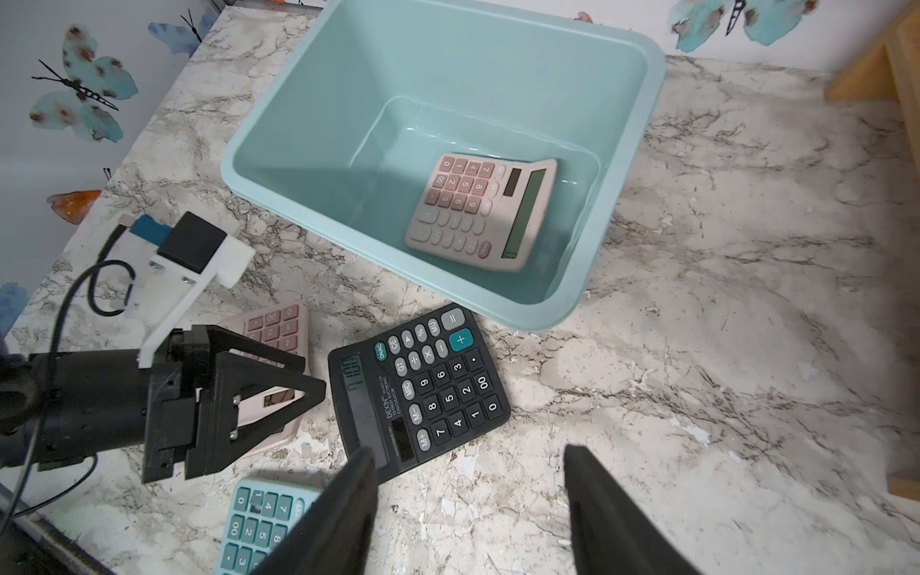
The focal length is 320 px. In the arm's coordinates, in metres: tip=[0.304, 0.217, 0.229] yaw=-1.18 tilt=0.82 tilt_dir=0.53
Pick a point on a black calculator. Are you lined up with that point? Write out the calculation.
Black calculator: pixel (419, 396)
Going straight down, the gripper lands at: (496, 431)
Gap right in the picture ≈ -0.068 m
Gap up in the picture ≈ 0.027 m
Picture right, in the arm's axes = (cos(yaw), sin(yaw)) = (cos(-1.18), sin(-1.18)) = (0.381, -0.925)
Picture up, in the arm's axes = (-sin(yaw), cos(yaw)) = (0.925, 0.381)
Move = gap right · picture right + gap up · picture up = -0.068 · (0.381, -0.925) + 0.027 · (0.925, 0.381) = (-0.001, 0.073) m
Target = tip + move = (0.304, 0.217) + (-0.001, 0.073) = (0.303, 0.290) m
Distance to move = √((-0.001)² + 0.073²) = 0.073 m
Lined up (within 0.02 m)? 0.073 ≥ 0.02, so no
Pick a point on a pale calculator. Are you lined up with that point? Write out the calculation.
Pale calculator: pixel (477, 218)
Going straight down, the gripper lands at: (496, 431)
Gap right in the picture ≈ -0.014 m
Gap up in the picture ≈ 0.193 m
Picture right, in the arm's axes = (cos(yaw), sin(yaw)) = (cos(-1.18), sin(-1.18)) = (0.381, -0.925)
Picture up, in the arm's axes = (-sin(yaw), cos(yaw)) = (0.925, 0.381)
Move = gap right · picture right + gap up · picture up = -0.014 · (0.381, -0.925) + 0.193 · (0.925, 0.381) = (0.173, 0.086) m
Target = tip + move = (0.304, 0.217) + (0.173, 0.086) = (0.477, 0.303) m
Distance to move = √(0.173² + 0.086²) = 0.193 m
Lined up (within 0.02 m)? 0.193 ≥ 0.02, so no
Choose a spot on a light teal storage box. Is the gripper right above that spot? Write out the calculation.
Light teal storage box: pixel (407, 80)
Going straight down, the gripper lands at: (496, 431)
Gap right in the picture ≈ -0.085 m
Gap up in the picture ≈ 0.330 m
Picture right, in the arm's axes = (cos(yaw), sin(yaw)) = (cos(-1.18), sin(-1.18)) = (0.381, -0.925)
Picture up, in the arm's axes = (-sin(yaw), cos(yaw)) = (0.925, 0.381)
Move = gap right · picture right + gap up · picture up = -0.085 · (0.381, -0.925) + 0.330 · (0.925, 0.381) = (0.273, 0.204) m
Target = tip + move = (0.304, 0.217) + (0.273, 0.204) = (0.577, 0.421) m
Distance to move = √(0.273² + 0.204²) = 0.341 m
Lined up (within 0.02 m)? 0.341 ≥ 0.02, so no
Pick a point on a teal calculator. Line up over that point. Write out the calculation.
Teal calculator: pixel (270, 506)
Going straight down, the gripper lands at: (496, 431)
Gap right in the picture ≈ -0.204 m
Gap up in the picture ≈ -0.061 m
Picture right, in the arm's axes = (cos(yaw), sin(yaw)) = (cos(-1.18), sin(-1.18)) = (0.381, -0.925)
Picture up, in the arm's axes = (-sin(yaw), cos(yaw)) = (0.925, 0.381)
Move = gap right · picture right + gap up · picture up = -0.204 · (0.381, -0.925) + (-0.061) · (0.925, 0.381) = (-0.134, 0.165) m
Target = tip + move = (0.304, 0.217) + (-0.134, 0.165) = (0.170, 0.382) m
Distance to move = √((-0.134)² + 0.165²) = 0.213 m
Lined up before moving (within 0.02 m)? 0.213 ≥ 0.02, so no
